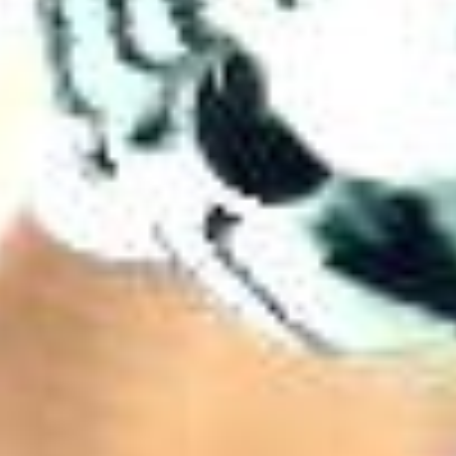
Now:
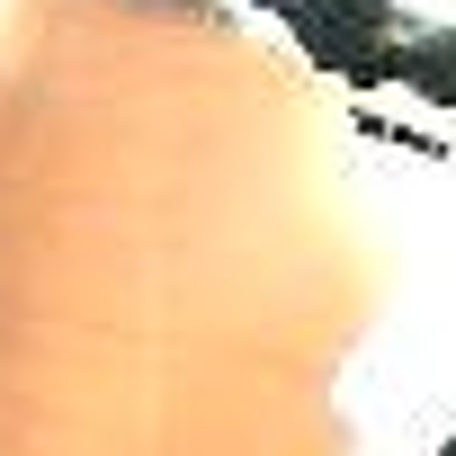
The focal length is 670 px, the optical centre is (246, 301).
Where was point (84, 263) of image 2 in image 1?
[144, 301]
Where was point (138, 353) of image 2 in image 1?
[188, 375]
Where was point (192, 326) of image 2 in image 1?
[234, 353]
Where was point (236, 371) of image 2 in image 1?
[270, 389]
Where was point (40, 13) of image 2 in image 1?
hidden
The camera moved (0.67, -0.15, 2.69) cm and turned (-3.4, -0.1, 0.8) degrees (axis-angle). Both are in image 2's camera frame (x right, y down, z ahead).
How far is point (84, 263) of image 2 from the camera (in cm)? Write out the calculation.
Same point in image 1: (144, 301)
Lens distortion: small
Without the rotation = (144, 301) rotated by (3.4, 0.1, -0.8) degrees = (145, 263)
Parallax in x = 145 − 84 = 61 px
Pixels from centre = 145 − 246 = -101 px
Depth = (focal length × move right − pixels from centre × move ahead) / parallax = (670 × 0.67 − (-101) × 2.69) / 61 = (448.9 − (-271.69)) / 61 = 720.59 / 61 = 11.8 cm
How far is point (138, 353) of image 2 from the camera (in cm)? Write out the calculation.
Same point in image 1: (188, 375)
Lens distortion: small
Without the rotation = (188, 375) rotated by (3.4, 0.1, -0.8) degrees = (190, 336)
Parallax in x = 190 − 138 = 52 px
Pixels from centre = 190 − 246 = -56 px
Depth = (focal length × move right − pixels from centre × move ahead) / parallax = (670 × 0.67 − (-56) × 2.69) / 52 = (448.9 − (-150.64)) / 52 = 599.54 / 52 = 11.5 cm
